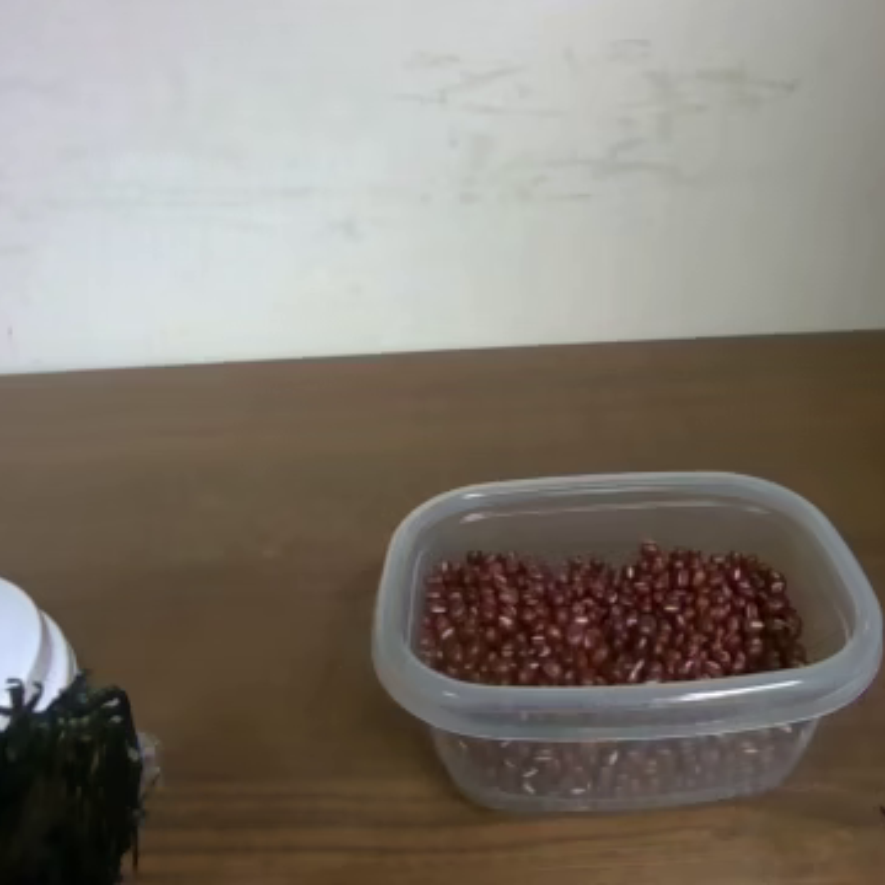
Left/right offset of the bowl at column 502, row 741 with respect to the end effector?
9 mm left.
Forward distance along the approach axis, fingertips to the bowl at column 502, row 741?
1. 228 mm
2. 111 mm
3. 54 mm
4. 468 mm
2
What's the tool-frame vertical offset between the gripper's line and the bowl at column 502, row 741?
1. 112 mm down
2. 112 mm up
1
